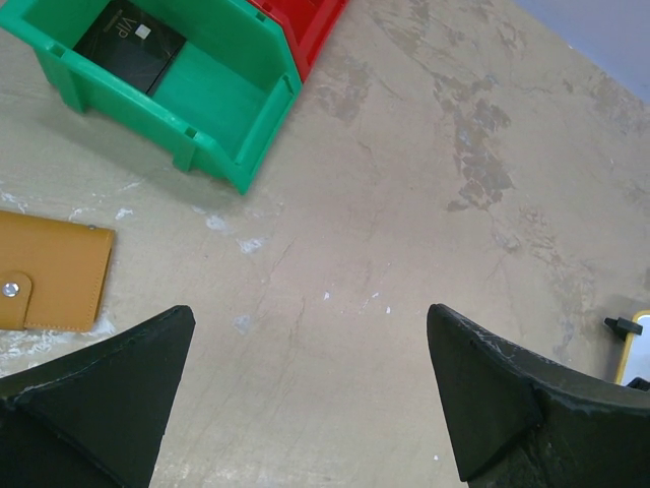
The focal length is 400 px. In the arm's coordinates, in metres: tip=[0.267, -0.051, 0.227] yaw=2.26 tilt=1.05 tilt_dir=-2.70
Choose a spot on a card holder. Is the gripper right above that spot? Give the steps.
Card holder: pixel (53, 259)
Where the gripper would land: (218, 313)
Offset right in the picture ≈ -0.121 m
Offset up in the picture ≈ 0.037 m
Picture right, in the arm's axes = (cos(yaw), sin(yaw)) = (cos(2.26), sin(2.26)) = (-0.636, 0.772)
Picture up, in the arm's axes = (-sin(yaw), cos(yaw)) = (-0.772, -0.636)
Move = offset right × picture right + offset up × picture up = -0.121 × (-0.636, 0.772) + 0.037 × (-0.772, -0.636) = (0.048, -0.117) m
Goal = tip + move = (0.267, -0.051) + (0.048, -0.117) = (0.315, -0.168) m
Length of the move = √(0.048² + (-0.117)²) = 0.126 m
Lined up (within 0.02 m)? 0.126 ≥ 0.02, so no
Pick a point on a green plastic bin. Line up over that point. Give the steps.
Green plastic bin: pixel (217, 109)
Where the gripper would land: (218, 313)
Offset right in the picture ≈ -0.011 m
Offset up in the picture ≈ 0.183 m
Picture right, in the arm's axes = (cos(yaw), sin(yaw)) = (cos(2.26), sin(2.26)) = (-0.636, 0.772)
Picture up, in the arm's axes = (-sin(yaw), cos(yaw)) = (-0.772, -0.636)
Move = offset right × picture right + offset up × picture up = -0.011 × (-0.636, 0.772) + 0.183 × (-0.772, -0.636) = (-0.134, -0.125) m
Goal = tip + move = (0.267, -0.051) + (-0.134, -0.125) = (0.133, -0.176) m
Length of the move = √((-0.134)² + (-0.125)²) = 0.183 m
Lined up before moving (within 0.02 m)? 0.183 ≥ 0.02, so no
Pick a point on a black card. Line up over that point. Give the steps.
Black card: pixel (134, 46)
Where the gripper would land: (218, 313)
Offset right in the picture ≈ -0.083 m
Offset up in the picture ≈ 0.221 m
Picture right, in the arm's axes = (cos(yaw), sin(yaw)) = (cos(2.26), sin(2.26)) = (-0.636, 0.772)
Picture up, in the arm's axes = (-sin(yaw), cos(yaw)) = (-0.772, -0.636)
Move = offset right × picture right + offset up × picture up = -0.083 × (-0.636, 0.772) + 0.221 × (-0.772, -0.636) = (-0.118, -0.205) m
Goal = tip + move = (0.267, -0.051) + (-0.118, -0.205) = (0.149, -0.256) m
Length of the move = √((-0.118)² + (-0.205)²) = 0.237 m
Lined up before moving (within 0.02 m)? 0.237 ≥ 0.02, so no
